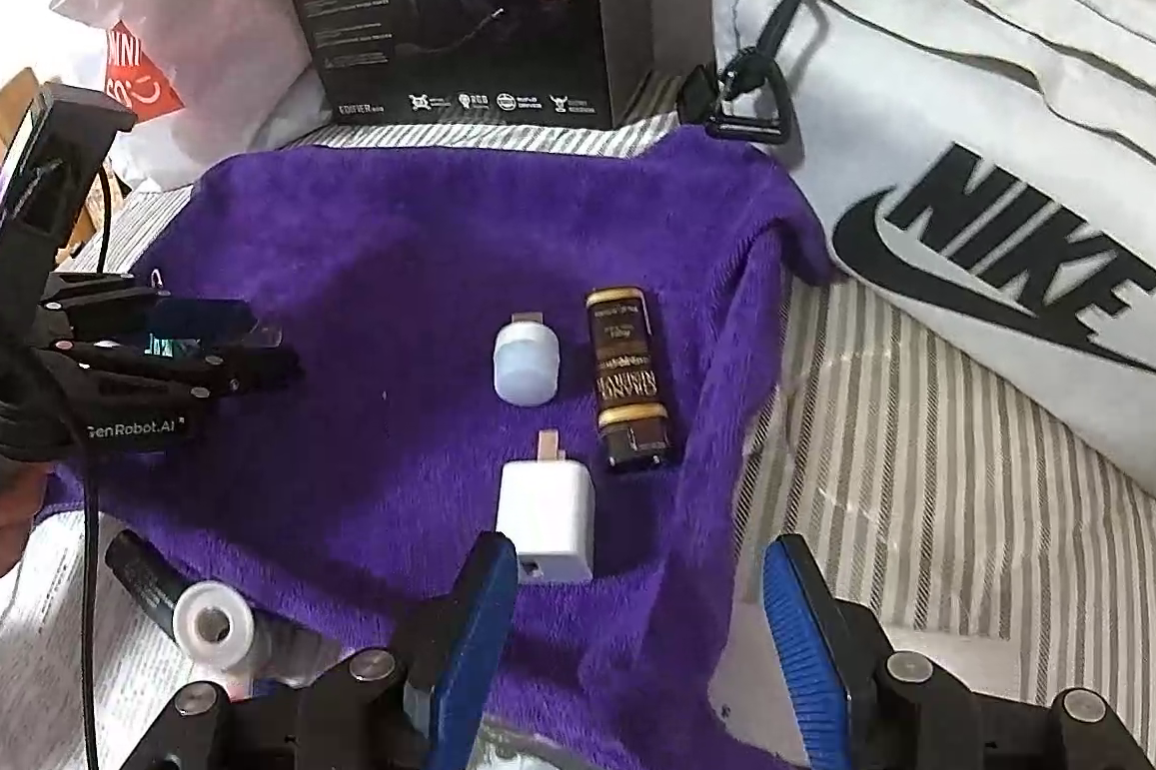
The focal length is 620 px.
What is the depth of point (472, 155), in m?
0.265
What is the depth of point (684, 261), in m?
0.248
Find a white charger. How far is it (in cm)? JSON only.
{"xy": [546, 519], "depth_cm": 16.7}
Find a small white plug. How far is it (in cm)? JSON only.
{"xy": [526, 363], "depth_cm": 20.7}
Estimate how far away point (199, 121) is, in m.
0.304
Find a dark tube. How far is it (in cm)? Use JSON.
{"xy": [628, 378], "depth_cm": 21.3}
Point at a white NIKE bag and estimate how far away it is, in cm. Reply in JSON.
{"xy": [1078, 193], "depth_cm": 14.2}
